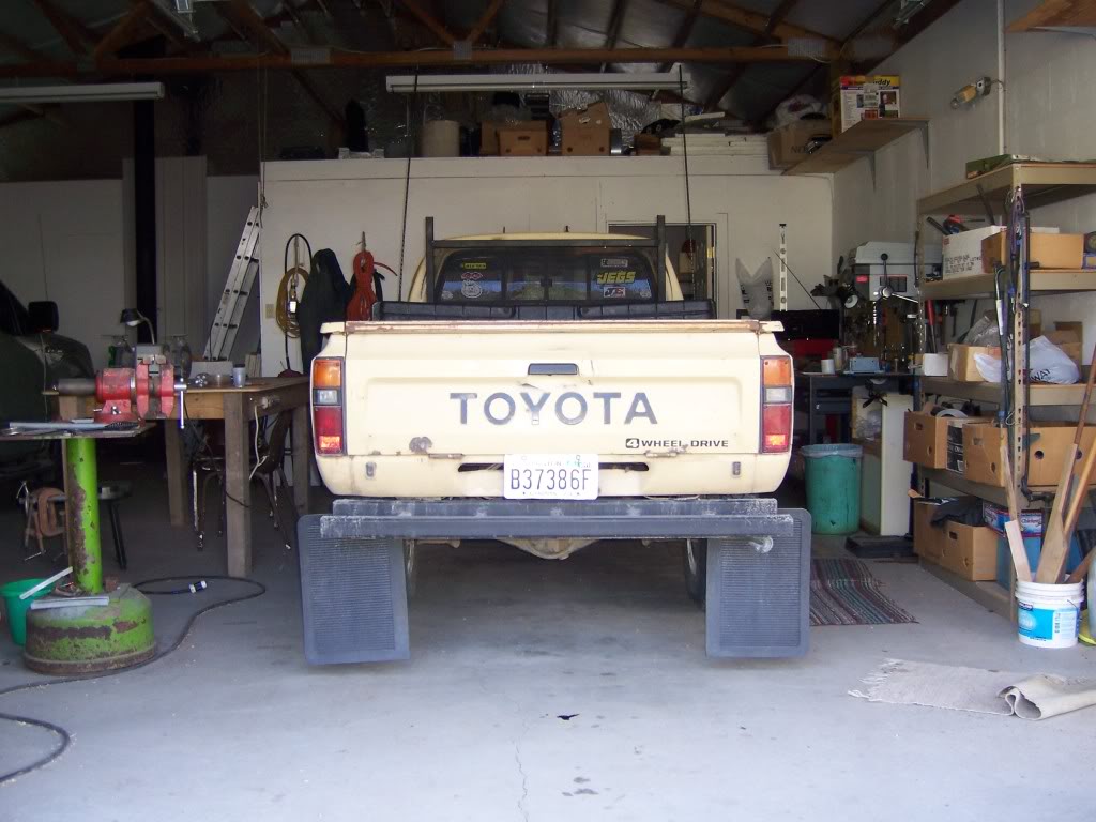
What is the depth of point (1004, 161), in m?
4.785
